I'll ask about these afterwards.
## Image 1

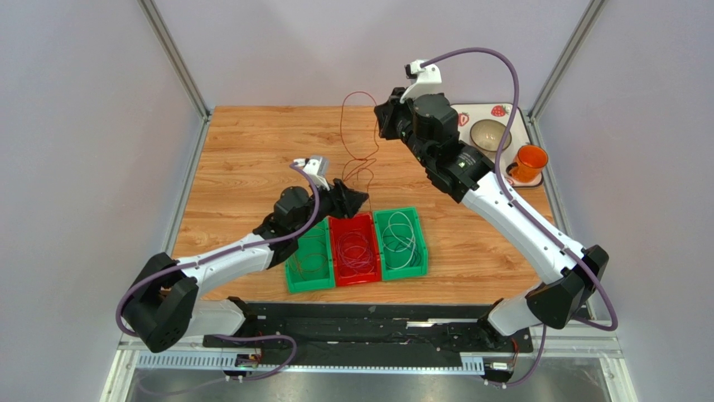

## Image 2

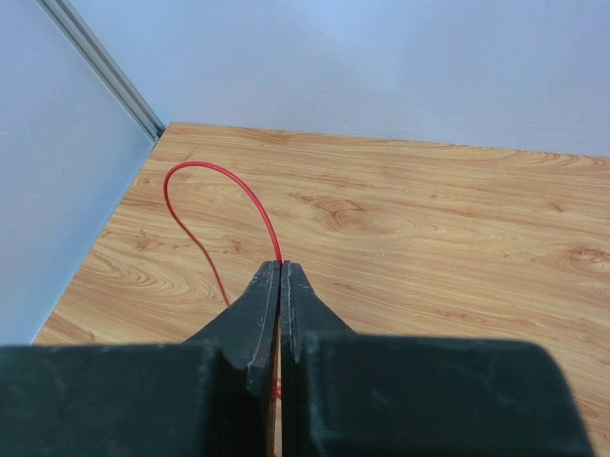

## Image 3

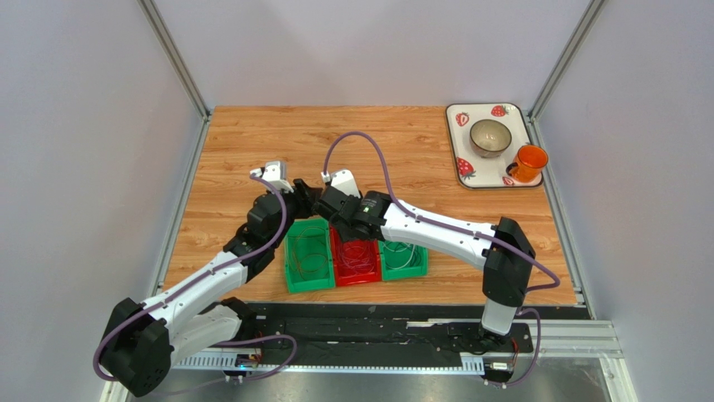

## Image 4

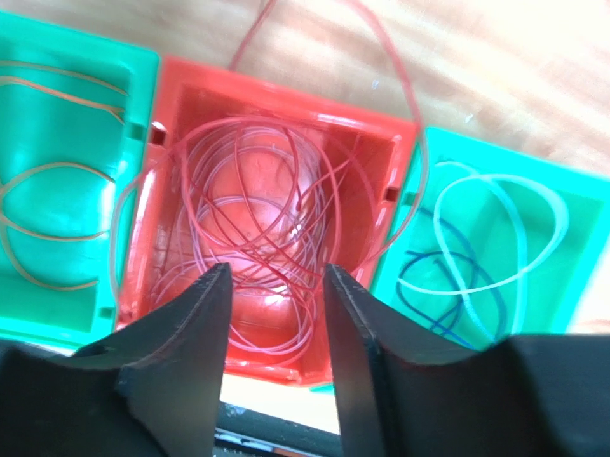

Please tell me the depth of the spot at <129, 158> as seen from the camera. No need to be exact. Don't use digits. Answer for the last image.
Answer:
Eighteen centimetres.
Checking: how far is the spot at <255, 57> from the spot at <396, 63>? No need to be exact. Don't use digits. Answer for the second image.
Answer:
Twenty-one centimetres.
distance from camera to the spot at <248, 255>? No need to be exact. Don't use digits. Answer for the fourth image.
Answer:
Twenty-seven centimetres.
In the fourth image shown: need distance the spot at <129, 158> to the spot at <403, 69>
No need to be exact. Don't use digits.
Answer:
Eighteen centimetres.
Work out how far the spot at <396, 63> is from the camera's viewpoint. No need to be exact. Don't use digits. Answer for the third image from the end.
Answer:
Fifty-four centimetres.
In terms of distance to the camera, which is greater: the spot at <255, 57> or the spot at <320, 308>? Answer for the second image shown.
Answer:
The spot at <255, 57>.
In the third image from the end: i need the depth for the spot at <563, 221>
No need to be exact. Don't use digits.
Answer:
Fifty-three centimetres.
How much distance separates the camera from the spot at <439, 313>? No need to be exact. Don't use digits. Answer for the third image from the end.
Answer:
Fifty-one centimetres.
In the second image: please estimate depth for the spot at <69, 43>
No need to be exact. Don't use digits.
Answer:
Sixty-eight centimetres.
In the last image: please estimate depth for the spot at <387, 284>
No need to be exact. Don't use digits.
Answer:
Twenty-one centimetres.
